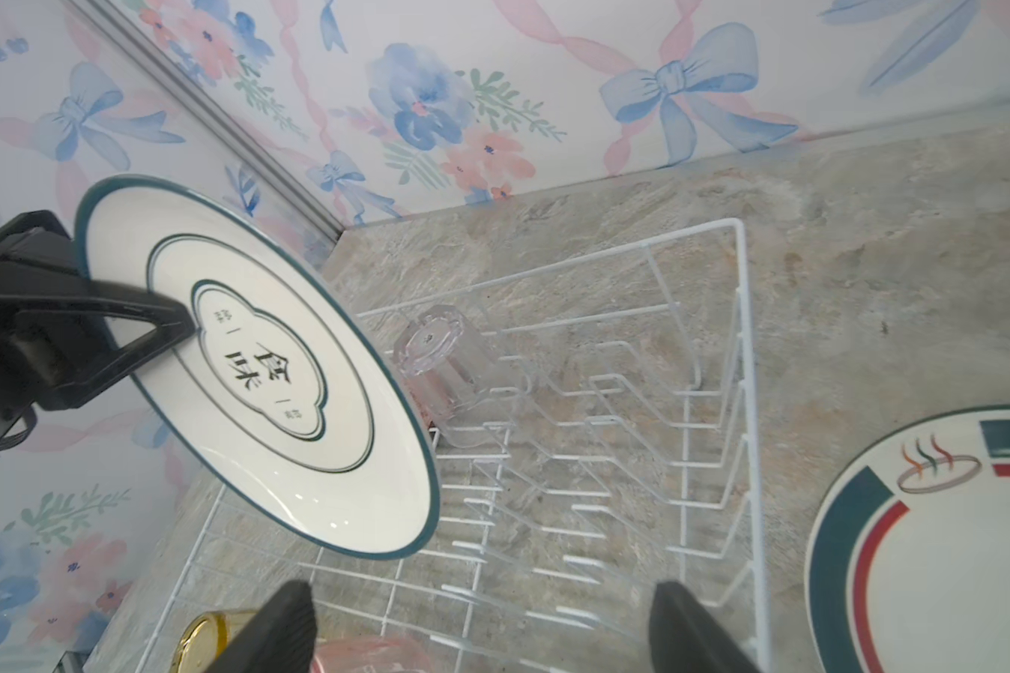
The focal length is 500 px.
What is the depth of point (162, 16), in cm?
69.7
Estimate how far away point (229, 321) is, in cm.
20.8
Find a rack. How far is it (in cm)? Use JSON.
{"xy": [602, 465], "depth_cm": 38.4}
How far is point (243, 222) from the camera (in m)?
0.175
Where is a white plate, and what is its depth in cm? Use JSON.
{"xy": [276, 393], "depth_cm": 21.7}
